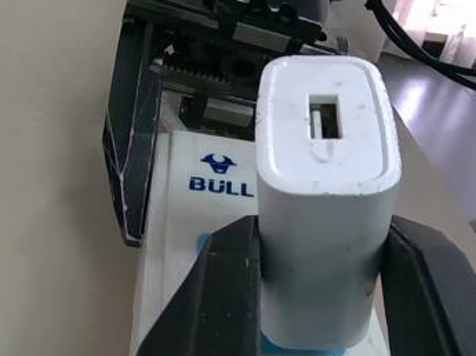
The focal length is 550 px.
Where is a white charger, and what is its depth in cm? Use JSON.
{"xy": [322, 178], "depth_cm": 8.4}
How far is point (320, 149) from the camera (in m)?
0.088
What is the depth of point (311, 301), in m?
0.100
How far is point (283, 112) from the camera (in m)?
0.094
